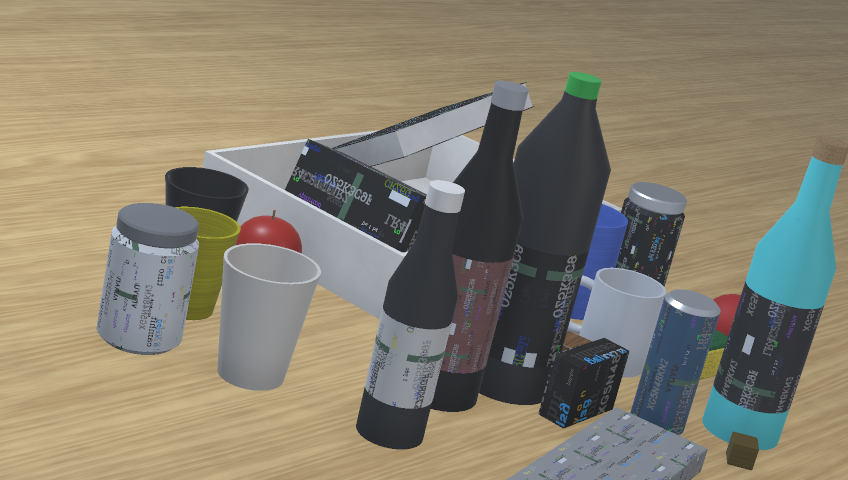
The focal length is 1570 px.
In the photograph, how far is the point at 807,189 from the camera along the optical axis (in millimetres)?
1436

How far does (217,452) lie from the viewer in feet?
4.177

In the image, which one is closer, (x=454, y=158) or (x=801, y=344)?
(x=801, y=344)

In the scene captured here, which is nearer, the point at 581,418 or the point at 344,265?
the point at 581,418

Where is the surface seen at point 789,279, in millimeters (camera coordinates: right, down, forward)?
(335, 36, 1438)

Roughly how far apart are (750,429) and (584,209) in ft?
0.904

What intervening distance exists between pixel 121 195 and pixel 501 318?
527 millimetres

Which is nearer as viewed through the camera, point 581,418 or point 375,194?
point 581,418

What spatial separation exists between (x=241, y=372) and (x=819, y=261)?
0.535m

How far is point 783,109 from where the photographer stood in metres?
2.888

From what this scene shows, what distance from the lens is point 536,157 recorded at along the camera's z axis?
1.406 meters

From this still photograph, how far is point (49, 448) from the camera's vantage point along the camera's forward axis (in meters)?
1.223

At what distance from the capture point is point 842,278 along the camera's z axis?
6.696 ft

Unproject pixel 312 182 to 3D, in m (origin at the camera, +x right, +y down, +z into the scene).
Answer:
(-0.121, -0.063, 1.708)

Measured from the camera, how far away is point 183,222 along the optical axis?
4.577 ft

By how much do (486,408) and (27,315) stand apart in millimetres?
429

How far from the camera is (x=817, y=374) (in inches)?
67.40

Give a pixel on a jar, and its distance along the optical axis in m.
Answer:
(148,278), 1.372 m

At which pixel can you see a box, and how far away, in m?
[583, 382], 1.444 m
